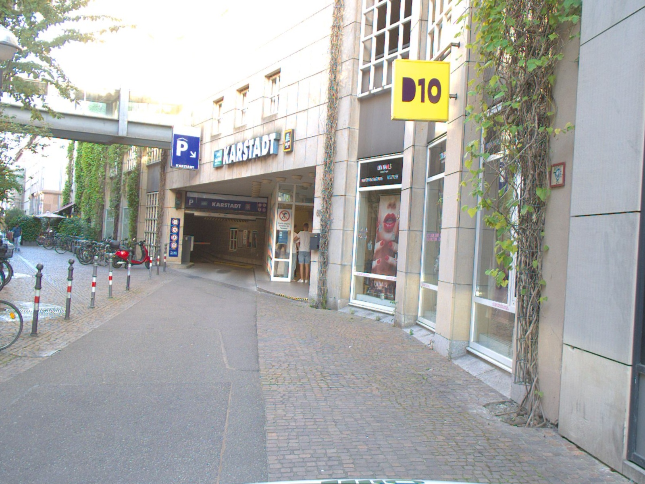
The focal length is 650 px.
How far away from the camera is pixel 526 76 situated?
20.2 feet

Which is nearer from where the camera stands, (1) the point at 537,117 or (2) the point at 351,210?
(1) the point at 537,117

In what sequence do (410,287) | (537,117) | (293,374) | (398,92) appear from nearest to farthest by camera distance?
(537,117), (293,374), (398,92), (410,287)

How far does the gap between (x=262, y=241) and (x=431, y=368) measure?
2403 cm

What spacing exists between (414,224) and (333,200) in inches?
141

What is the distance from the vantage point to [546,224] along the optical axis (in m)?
6.03

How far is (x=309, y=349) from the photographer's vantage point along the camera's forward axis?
9201mm

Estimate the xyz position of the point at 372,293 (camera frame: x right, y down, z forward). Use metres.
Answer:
(1.27, 1.26, 16.57)

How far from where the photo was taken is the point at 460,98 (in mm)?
9298

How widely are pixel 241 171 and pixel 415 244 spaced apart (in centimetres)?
989

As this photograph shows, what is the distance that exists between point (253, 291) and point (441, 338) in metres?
10.0

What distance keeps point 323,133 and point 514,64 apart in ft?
32.1

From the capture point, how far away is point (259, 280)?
69.5 feet

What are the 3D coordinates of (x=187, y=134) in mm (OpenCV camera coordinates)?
(-4959, -3788, 24074)

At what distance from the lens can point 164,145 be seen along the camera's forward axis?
2754cm

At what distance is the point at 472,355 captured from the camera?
878 cm

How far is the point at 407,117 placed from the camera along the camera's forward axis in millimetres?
9231

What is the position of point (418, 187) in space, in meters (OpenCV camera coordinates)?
(1.77, -0.95, 11.96)

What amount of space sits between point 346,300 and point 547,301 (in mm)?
8966

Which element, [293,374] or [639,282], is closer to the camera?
[639,282]

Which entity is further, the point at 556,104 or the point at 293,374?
the point at 293,374

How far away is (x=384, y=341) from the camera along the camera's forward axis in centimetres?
1029

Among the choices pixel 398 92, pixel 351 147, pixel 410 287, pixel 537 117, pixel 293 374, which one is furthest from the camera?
pixel 351 147
